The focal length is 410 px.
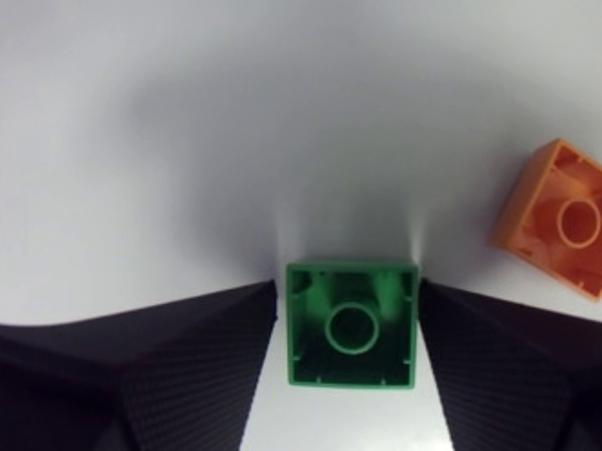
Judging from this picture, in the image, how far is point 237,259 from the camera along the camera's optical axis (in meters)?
0.126

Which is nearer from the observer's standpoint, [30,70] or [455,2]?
[455,2]

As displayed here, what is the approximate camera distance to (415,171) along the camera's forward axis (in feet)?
0.376

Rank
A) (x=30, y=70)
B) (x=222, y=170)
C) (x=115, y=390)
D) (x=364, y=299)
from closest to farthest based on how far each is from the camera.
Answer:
(x=115, y=390), (x=364, y=299), (x=222, y=170), (x=30, y=70)

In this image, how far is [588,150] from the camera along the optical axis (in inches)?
4.05

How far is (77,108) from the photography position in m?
0.139

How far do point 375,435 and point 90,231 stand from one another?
0.391 ft

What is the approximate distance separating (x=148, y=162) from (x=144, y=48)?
4.3 centimetres

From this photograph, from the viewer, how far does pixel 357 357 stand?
0.346 ft

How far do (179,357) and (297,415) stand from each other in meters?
0.068

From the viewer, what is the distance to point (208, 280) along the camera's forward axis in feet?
0.420

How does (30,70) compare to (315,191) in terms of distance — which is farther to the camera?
(30,70)

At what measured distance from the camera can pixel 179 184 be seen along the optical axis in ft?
0.425

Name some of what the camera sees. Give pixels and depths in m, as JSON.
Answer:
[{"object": "green square duplo brick", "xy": [353, 337], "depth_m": 0.102}, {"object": "orange square duplo brick", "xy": [570, 219], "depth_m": 0.093}]

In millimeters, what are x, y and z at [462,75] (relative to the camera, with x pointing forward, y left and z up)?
(111, -48, 44)

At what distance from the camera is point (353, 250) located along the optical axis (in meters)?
0.119

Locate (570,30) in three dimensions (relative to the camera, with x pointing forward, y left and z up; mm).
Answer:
(102, -86, 62)

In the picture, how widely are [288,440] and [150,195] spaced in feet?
0.303
